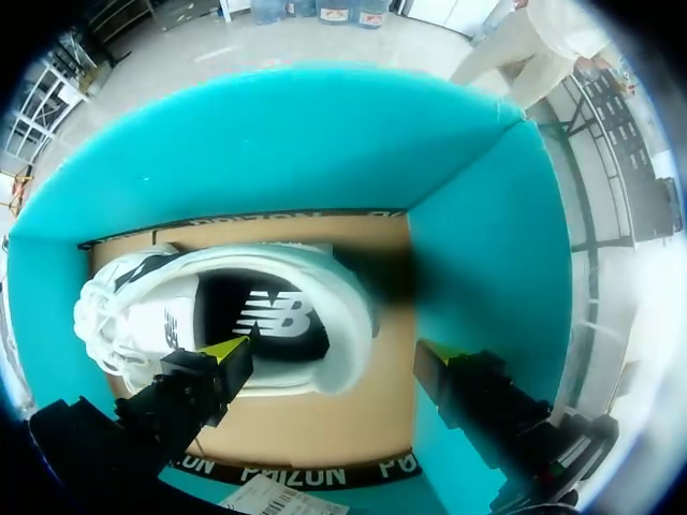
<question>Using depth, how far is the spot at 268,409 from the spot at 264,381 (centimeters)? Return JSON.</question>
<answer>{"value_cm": 11.5}</answer>
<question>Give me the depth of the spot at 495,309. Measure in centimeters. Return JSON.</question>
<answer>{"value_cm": 9.0}</answer>
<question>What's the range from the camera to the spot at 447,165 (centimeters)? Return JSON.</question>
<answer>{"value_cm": 9.9}</answer>
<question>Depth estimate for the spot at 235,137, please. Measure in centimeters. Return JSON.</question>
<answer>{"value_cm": 6.8}</answer>
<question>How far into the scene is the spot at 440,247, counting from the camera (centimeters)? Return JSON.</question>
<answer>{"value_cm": 14.4}</answer>
